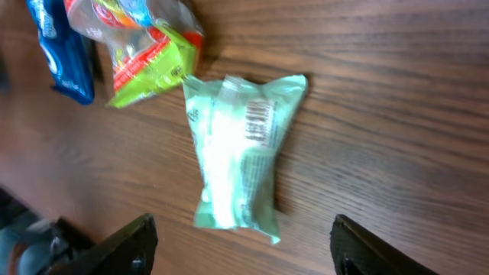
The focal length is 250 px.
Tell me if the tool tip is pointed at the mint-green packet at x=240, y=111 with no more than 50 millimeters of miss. yes
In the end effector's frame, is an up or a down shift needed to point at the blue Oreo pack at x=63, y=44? up
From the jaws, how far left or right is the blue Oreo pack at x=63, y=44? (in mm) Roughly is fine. left: 173 millimeters
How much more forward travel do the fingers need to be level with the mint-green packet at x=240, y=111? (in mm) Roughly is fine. ~73 millimeters
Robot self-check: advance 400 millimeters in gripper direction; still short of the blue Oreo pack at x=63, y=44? no
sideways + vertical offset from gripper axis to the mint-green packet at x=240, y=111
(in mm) left: 2 millimeters, then up: 22 millimeters
